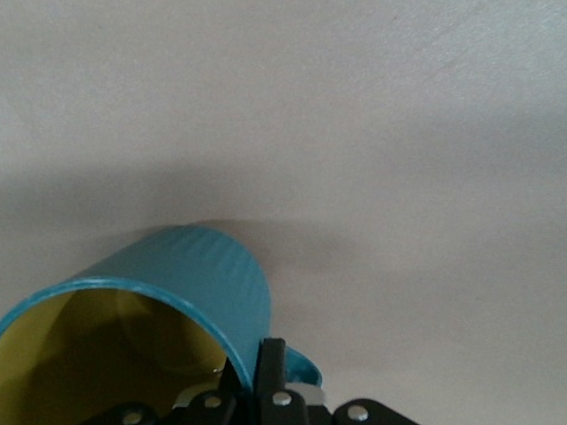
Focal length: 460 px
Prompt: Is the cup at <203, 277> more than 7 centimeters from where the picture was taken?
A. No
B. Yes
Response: B

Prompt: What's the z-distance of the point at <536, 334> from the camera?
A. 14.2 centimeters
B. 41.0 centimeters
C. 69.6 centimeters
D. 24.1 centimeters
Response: D

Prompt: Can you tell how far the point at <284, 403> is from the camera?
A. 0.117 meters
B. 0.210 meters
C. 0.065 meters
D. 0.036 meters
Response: A

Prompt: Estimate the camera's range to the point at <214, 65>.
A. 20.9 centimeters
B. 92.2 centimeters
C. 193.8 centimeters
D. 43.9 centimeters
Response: A

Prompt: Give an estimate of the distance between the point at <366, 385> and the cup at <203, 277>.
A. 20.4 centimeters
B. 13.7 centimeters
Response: B

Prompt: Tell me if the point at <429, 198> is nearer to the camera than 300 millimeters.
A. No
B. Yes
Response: B

